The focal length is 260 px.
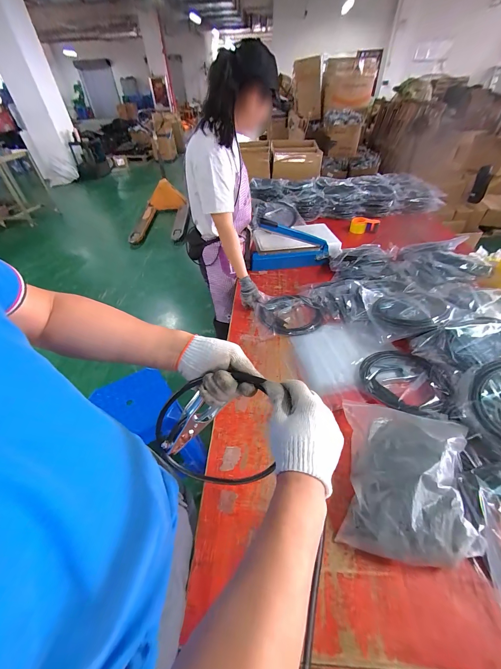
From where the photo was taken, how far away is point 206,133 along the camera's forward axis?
35.74 inches

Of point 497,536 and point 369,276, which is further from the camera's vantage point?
point 369,276

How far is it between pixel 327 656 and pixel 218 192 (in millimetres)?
1192

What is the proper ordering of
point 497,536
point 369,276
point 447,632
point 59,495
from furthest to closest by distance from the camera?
point 369,276 → point 497,536 → point 447,632 → point 59,495

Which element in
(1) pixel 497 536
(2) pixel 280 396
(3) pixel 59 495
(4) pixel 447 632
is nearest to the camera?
(3) pixel 59 495

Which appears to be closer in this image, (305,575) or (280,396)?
(305,575)

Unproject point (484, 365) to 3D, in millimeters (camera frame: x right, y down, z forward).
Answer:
(614, 80, 693)

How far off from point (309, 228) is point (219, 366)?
1.409m

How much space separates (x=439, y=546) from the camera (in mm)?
483

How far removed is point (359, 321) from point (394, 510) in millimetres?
611

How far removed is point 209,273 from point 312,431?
1.112 metres

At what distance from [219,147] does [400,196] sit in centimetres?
141.5

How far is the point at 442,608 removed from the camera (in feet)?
1.556

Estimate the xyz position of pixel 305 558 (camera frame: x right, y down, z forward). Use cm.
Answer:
(5.0, 20.6, 24.3)

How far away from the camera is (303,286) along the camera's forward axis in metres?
1.186

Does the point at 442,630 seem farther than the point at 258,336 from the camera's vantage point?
No

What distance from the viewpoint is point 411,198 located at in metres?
1.724

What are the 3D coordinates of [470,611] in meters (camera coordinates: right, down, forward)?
(0.390, 0.490, 0.469)

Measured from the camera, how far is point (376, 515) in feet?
1.697

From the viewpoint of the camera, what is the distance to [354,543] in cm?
52.8

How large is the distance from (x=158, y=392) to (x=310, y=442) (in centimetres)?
97.8

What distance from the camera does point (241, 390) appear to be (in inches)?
16.07

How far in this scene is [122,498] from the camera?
0.967 feet
